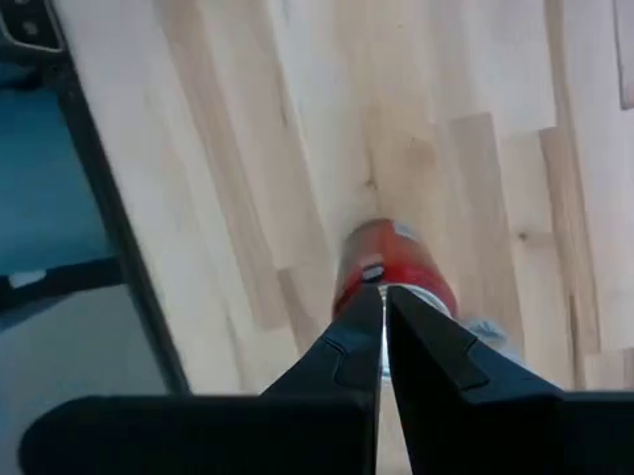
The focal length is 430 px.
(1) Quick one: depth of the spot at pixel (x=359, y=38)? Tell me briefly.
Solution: Roughly 284 mm.
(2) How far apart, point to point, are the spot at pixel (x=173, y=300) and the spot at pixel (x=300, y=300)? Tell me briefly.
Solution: That's roughly 100 mm.
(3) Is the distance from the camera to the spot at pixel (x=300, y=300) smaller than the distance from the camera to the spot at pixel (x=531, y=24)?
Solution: no
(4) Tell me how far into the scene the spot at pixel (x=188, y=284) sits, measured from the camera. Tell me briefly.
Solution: I'd estimate 342 mm.
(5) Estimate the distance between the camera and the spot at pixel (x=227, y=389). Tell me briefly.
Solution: 364 mm, roughly.
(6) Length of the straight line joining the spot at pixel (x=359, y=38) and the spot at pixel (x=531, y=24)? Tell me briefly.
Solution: 114 mm
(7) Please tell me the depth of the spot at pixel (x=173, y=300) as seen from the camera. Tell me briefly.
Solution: Somewhere near 347 mm.
